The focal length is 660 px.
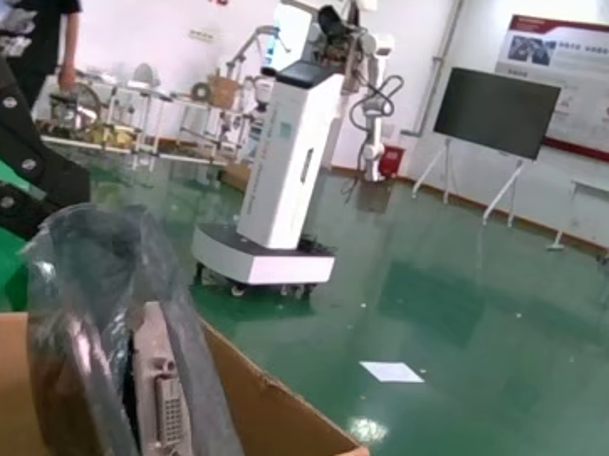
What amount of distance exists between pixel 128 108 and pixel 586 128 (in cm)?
436.8

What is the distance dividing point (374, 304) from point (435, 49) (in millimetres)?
4801

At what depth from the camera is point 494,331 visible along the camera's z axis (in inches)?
147.06

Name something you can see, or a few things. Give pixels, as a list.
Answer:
- graphics card [163, 445]

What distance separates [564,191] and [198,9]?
156.10 inches

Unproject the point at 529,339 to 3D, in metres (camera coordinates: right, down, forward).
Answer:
(1.275, 0.637, 3.752)

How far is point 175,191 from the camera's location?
5231mm

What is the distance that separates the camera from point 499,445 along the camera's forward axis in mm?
2448

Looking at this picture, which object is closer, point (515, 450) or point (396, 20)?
point (515, 450)

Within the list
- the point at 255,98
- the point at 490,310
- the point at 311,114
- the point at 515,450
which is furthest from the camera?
the point at 255,98

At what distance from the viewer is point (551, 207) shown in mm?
6667

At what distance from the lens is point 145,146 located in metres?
5.982

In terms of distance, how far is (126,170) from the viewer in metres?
5.536

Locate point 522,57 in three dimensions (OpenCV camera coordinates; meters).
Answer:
(2.246, -1.750, 7.001)

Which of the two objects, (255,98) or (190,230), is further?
(255,98)

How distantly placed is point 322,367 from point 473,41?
5.570m

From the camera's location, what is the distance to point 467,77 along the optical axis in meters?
6.929

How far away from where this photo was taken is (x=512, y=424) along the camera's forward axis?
263.9cm
